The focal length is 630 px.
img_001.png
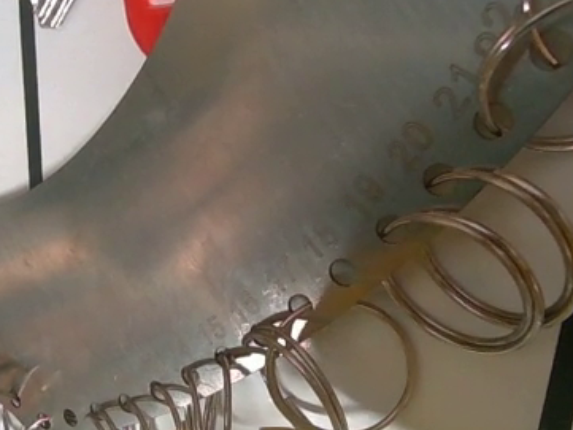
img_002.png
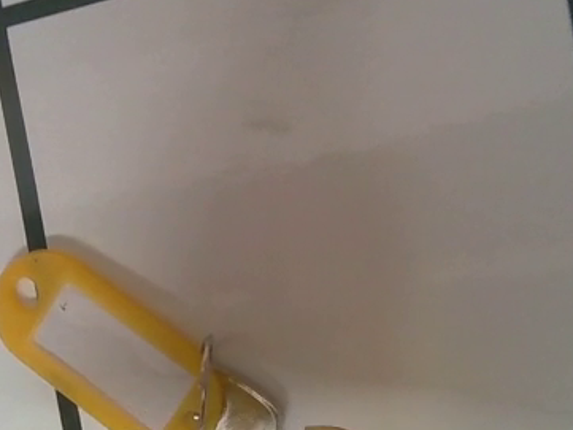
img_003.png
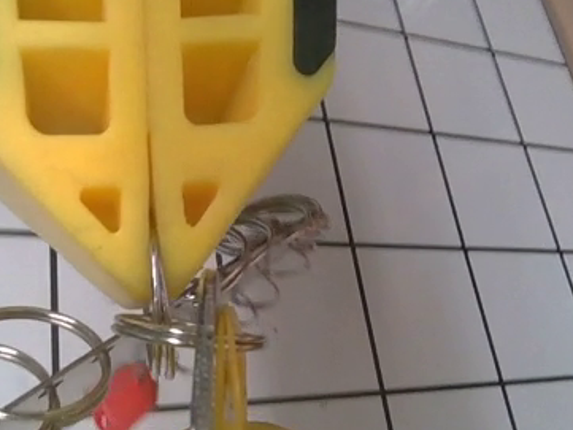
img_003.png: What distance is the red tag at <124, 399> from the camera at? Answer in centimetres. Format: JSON {"estimate_cm": 31.0}
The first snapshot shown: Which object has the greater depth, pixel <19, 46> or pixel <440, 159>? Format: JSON {"estimate": "pixel <19, 46>"}
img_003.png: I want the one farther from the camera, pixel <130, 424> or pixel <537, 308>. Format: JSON {"estimate": "pixel <537, 308>"}
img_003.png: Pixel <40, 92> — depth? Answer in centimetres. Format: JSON {"estimate_cm": 7.8}
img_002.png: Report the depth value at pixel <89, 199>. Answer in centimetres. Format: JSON {"estimate_cm": 11.3}
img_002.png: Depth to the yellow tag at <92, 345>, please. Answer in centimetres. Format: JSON {"estimate_cm": 11.3}
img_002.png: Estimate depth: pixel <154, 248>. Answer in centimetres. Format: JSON {"estimate_cm": 11.2}
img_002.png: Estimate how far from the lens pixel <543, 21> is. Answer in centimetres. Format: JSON {"estimate_cm": 10.6}
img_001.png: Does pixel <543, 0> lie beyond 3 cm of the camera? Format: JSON {"estimate": true}
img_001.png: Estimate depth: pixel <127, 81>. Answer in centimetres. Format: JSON {"estimate_cm": 10.8}
